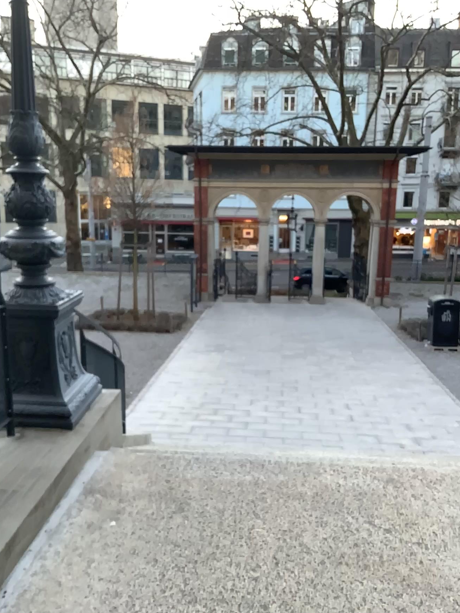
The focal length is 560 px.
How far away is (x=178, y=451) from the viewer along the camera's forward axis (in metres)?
3.49

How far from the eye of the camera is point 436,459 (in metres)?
3.47

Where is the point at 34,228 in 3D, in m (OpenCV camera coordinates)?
(-1.18, -0.47, 3.42)

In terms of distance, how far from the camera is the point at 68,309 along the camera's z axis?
12.1ft

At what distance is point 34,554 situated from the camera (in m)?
2.51

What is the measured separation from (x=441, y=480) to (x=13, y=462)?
7.74 ft

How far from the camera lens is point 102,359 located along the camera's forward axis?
15.7 ft

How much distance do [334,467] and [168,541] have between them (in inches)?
45.6

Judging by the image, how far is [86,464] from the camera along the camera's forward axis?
131 inches

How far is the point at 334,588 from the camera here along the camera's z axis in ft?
7.61

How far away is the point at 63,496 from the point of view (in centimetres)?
294

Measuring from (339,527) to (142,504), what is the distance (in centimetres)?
100

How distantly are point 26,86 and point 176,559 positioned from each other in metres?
2.72

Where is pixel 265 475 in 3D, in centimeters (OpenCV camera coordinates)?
(20, 97, 323)

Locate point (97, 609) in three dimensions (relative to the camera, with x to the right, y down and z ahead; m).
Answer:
(-0.51, 1.17, 2.20)

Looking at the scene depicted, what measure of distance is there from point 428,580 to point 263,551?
0.71 meters

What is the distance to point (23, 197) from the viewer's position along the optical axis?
3.39 metres

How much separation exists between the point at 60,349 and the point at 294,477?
1647 millimetres
